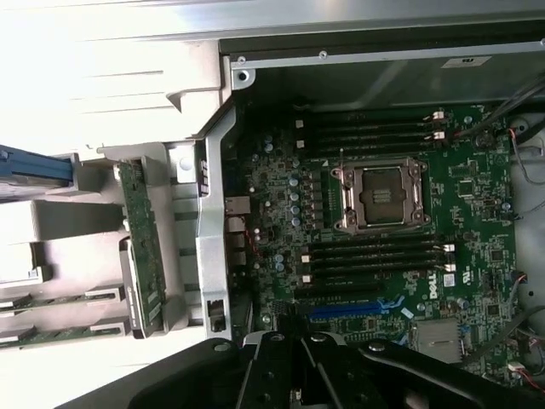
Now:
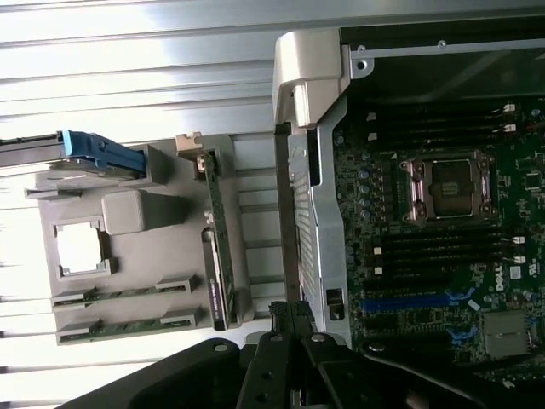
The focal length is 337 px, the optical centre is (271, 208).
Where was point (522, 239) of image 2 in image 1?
[452, 246]
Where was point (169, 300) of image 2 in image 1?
[102, 307]
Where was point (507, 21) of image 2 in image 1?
[390, 33]
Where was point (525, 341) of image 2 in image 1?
[458, 349]
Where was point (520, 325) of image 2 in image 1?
[453, 333]
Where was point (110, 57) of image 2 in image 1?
[46, 65]
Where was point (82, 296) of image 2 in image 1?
[11, 303]
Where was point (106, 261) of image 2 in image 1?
[38, 268]
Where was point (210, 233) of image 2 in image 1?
[129, 241]
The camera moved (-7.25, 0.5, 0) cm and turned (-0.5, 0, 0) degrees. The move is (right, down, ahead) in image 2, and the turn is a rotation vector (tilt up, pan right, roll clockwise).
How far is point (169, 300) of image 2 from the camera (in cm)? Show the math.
In image 1: (102, 307)
Lens distortion: small
With the camera's turn undone = (102, 307) rotated by (0.5, 0, 0) degrees = (102, 304)
Parallax in x = 102 - 169 = -67 px
Pixels from centre = 102 - 271 = -169 px
Depth = (focal length * move right - pixels from centre * move ahead) / parallax = (337 * (-7.25) - (-169) * 0) / (-67) = (-2443.25 - 0) / (-67) = -2443.25 / (-67) = 36.5 cm
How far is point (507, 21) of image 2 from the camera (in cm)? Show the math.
In image 1: (390, 33)
Lens distortion: small
With the camera's turn undone = (390, 33) rotated by (0.5, 0, 0) degrees = (391, 29)
Parallax in x = 391 - 507 = -116 px
Pixels from centre = 391 - 271 = 120 px
Depth = (focal length * move right - pixels from centre * move ahead) / parallax = (337 * (-7.25) - 120 * 0) / (-116) = (-2443.25 - 0) / (-116) = -2443.25 / (-116) = 21.1 cm
